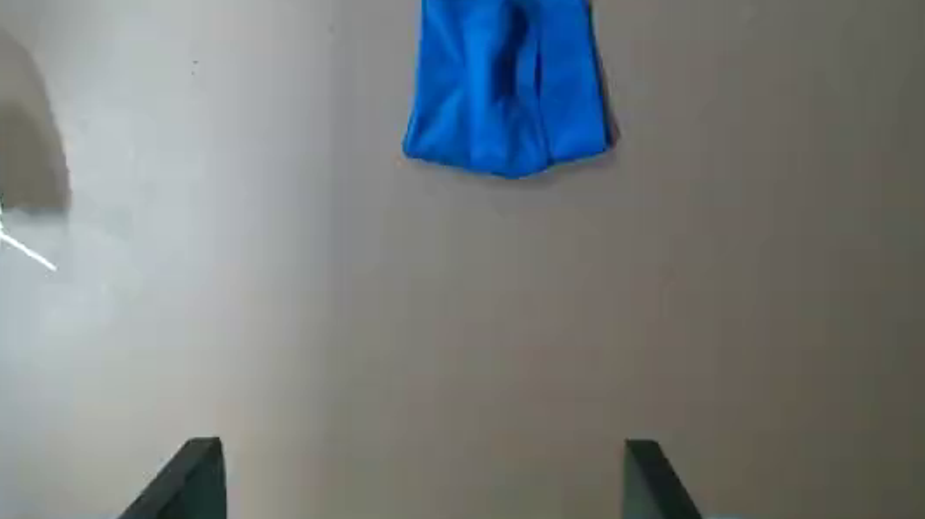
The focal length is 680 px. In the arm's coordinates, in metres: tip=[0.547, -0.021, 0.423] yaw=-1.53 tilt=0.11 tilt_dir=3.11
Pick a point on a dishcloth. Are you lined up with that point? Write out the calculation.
Dishcloth: at (507, 75)
Where the gripper would land: (460, 168)
Offset right in the picture ~ 0.037 m
Offset up in the picture ~ 0.075 m
Picture right, in the arm's axes = (cos(yaw), sin(yaw)) = (cos(-1.53), sin(-1.53)) = (0.041, -0.999)
Picture up, in the arm's axes = (-sin(yaw), cos(yaw)) = (0.999, 0.041)
Move = offset right * picture right + offset up * picture up = 0.037 * (0.041, -0.999) + 0.075 * (0.999, 0.041) = (0.076, -0.034) m
New position = tip + move = (0.547, -0.021) + (0.076, -0.034) = (0.623, -0.055) m
Length of the move = sqrt(0.076**2 + (-0.034)**2) = 0.083 m
Lined up (within 0.02 m)? 0.083 >= 0.02, so no
